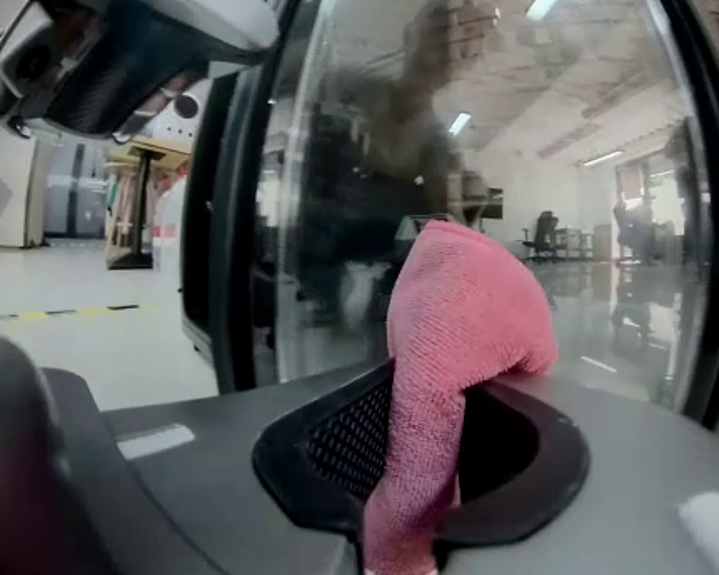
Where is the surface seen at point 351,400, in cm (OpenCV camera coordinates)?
(-0.3, 3.5, 7.7)

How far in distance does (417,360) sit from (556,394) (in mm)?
47

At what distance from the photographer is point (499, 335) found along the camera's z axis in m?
0.080

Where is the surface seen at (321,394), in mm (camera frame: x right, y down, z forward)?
(-12, 32, 77)

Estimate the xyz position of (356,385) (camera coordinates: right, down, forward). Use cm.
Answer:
(-0.2, 3.3, 8.6)

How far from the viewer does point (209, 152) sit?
436 millimetres

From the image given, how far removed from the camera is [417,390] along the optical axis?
85 mm

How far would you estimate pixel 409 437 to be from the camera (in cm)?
8.6

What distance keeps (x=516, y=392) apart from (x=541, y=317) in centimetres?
3.7

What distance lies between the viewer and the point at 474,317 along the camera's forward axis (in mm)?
84

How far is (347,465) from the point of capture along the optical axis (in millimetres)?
84

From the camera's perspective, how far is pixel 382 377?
94mm

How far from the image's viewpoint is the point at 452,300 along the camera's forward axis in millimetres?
90

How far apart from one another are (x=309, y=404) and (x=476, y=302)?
0.064 meters

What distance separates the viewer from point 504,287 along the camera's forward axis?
8.7 cm
